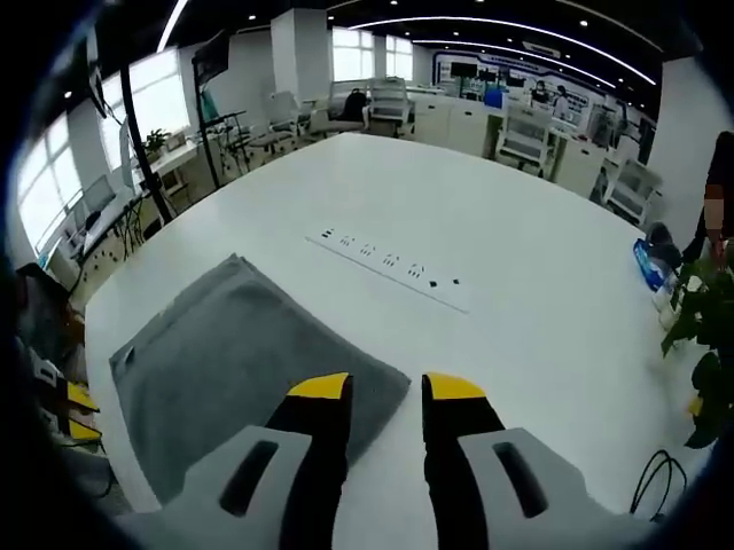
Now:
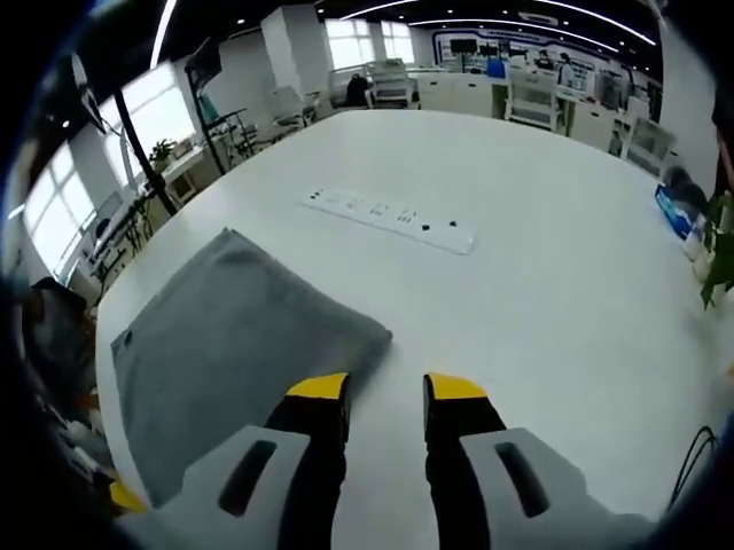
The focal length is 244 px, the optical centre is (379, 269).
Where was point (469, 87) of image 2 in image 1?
[465, 115]
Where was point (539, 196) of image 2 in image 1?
[529, 254]
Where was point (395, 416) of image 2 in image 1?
[409, 445]
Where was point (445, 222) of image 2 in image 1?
[449, 280]
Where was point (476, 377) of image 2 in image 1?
hidden
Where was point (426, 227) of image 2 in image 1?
[433, 283]
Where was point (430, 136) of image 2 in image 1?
[432, 178]
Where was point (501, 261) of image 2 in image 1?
[494, 319]
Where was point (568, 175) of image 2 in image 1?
[556, 231]
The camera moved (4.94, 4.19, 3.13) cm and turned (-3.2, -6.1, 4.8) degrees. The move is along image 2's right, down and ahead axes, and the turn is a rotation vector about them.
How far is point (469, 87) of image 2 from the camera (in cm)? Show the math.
Same point in image 1: (465, 115)
Lens distortion: too large to triangulate
Estimated depth ≈ 169.6 cm
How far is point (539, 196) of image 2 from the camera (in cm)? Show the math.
Same point in image 1: (529, 254)
Lens distortion: too large to triangulate
Estimated depth ≈ 29.8 cm
